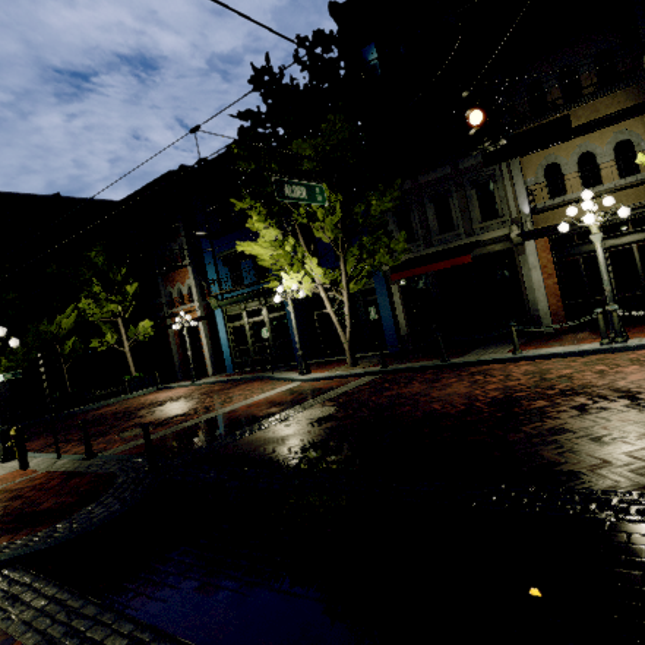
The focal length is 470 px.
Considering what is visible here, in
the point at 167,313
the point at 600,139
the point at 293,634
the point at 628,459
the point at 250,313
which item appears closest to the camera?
the point at 293,634

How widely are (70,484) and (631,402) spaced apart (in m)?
9.44

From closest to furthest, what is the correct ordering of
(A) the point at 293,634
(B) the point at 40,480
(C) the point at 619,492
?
1. (A) the point at 293,634
2. (C) the point at 619,492
3. (B) the point at 40,480

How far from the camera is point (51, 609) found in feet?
14.2

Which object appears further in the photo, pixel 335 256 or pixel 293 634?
pixel 335 256

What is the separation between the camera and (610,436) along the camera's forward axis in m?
5.94

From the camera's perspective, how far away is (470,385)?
10525mm

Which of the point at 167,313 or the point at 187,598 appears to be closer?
the point at 187,598

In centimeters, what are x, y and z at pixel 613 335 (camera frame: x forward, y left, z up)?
(1144, -690, -29)

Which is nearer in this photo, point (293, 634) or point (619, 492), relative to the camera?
point (293, 634)

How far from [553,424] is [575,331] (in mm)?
9318

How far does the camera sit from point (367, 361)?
17.4 metres

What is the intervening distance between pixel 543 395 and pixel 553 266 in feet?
28.2

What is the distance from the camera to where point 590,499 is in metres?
4.47

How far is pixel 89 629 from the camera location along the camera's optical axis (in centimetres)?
388

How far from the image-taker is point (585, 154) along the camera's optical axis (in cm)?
1505

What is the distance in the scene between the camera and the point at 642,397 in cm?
726

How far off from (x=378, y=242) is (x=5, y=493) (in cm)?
1162

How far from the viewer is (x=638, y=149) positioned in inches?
556

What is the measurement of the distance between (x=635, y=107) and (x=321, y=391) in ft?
40.6

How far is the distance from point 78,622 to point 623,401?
746cm

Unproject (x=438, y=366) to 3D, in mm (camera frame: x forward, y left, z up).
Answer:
(13454, -3246, -1223)

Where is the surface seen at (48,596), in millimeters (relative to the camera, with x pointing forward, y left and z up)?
(4576, 2695, -2681)
